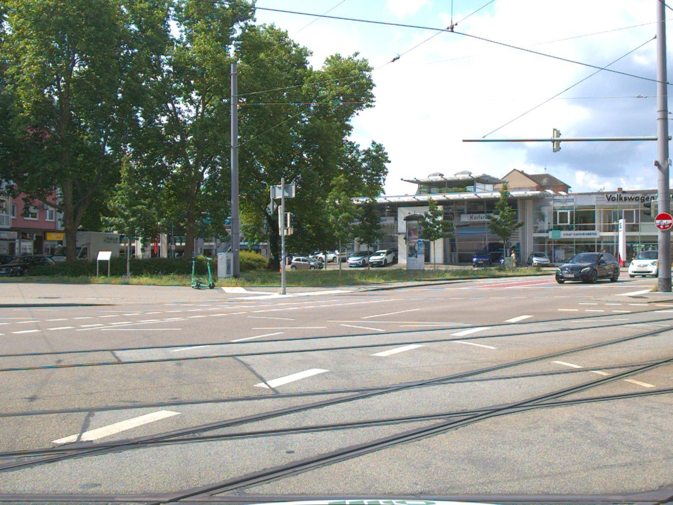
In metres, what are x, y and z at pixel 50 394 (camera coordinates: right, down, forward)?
(-3.16, 1.50, 7.55)

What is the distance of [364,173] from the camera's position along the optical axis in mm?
52675

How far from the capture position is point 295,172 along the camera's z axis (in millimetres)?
49265

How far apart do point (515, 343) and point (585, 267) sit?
22.7m

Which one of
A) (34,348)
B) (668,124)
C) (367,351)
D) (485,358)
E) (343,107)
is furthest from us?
(343,107)

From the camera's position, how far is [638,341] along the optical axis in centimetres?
1131

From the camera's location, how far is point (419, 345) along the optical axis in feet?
36.4

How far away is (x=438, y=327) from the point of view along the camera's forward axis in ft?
45.5

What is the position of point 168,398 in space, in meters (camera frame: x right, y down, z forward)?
(-1.79, 1.48, 7.26)

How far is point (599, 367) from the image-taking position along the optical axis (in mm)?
8970

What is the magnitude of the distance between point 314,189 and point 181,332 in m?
35.8

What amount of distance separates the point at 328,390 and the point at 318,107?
166 ft

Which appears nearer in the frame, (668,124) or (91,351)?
(91,351)

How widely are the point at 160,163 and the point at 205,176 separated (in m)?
3.48

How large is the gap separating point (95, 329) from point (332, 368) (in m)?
7.06

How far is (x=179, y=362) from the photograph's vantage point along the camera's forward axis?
9845 mm

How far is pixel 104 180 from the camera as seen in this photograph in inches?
1782

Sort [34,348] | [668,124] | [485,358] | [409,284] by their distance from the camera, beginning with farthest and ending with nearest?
[409,284]
[668,124]
[34,348]
[485,358]

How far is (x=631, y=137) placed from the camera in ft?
82.0

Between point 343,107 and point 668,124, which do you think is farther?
point 343,107

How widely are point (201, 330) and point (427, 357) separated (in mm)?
5604

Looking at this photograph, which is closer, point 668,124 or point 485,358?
point 485,358

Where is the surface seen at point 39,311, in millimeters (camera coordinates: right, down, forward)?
(-8577, 1616, 19762)
